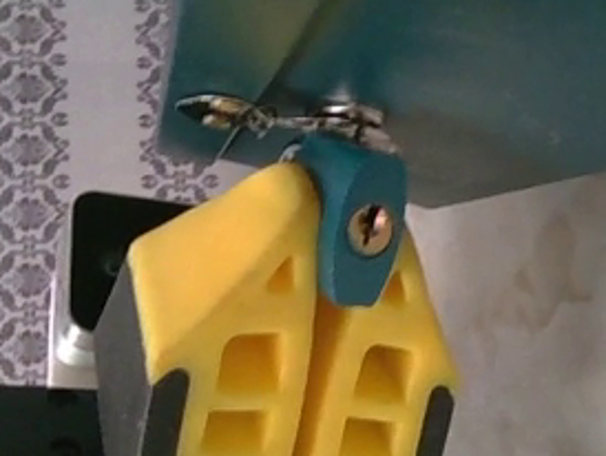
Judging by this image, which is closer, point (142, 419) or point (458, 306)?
point (142, 419)

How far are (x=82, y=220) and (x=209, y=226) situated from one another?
9.0 centimetres

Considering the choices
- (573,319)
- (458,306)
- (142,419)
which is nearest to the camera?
(142,419)

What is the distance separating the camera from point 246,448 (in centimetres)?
13.9

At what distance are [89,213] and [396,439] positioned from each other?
11.1 cm

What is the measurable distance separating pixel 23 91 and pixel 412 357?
75.6 cm

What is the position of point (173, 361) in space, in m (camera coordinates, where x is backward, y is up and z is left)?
(-0.130, -0.020, 0.019)

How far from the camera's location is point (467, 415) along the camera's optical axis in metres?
0.29

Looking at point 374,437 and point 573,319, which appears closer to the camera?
point 374,437

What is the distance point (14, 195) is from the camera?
2.648ft

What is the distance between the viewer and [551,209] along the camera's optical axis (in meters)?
0.23

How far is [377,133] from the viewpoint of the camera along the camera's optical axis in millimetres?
135

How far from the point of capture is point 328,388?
0.464ft

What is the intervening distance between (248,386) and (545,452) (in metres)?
0.13

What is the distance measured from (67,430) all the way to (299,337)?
74 mm

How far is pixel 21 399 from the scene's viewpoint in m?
0.19

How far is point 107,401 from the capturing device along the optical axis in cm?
15.6

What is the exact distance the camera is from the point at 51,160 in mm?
822

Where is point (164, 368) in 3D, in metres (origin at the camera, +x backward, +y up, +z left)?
(-0.130, -0.021, 0.020)

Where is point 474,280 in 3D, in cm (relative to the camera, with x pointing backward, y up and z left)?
(-28.7, -1.7, -5.7)

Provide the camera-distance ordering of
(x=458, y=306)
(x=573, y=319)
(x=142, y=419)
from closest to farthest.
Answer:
(x=142, y=419) → (x=573, y=319) → (x=458, y=306)

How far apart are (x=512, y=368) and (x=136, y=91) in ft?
2.16
